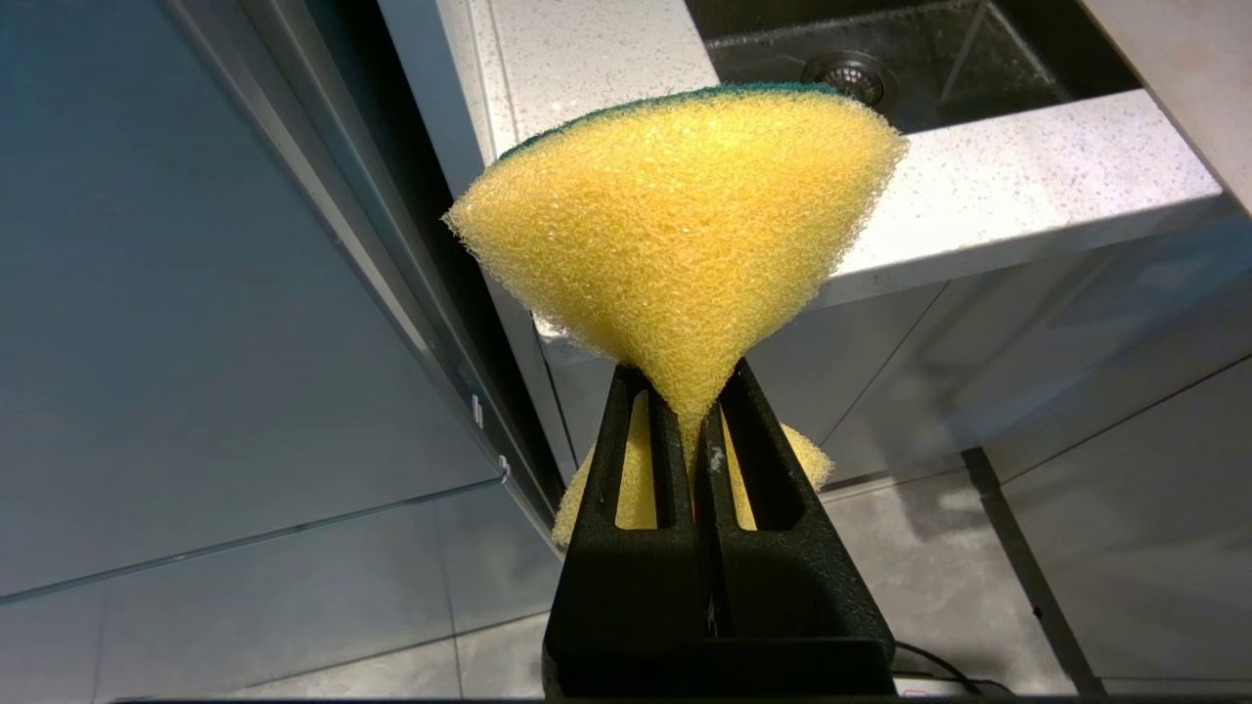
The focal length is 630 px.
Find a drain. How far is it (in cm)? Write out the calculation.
Pixel: (849, 71)
Opposite edges: (812, 59), (895, 90)
Apparent span = √((895 − 812)² + (90 − 59)²) = 89 px
Physical span ≈ 11.1 cm
Depth = focal length × physical span / apparent span = 630 × 11.1 / 89 = 78.6 cm
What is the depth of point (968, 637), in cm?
101.0
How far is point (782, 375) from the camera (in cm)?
56.5
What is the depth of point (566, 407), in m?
0.495
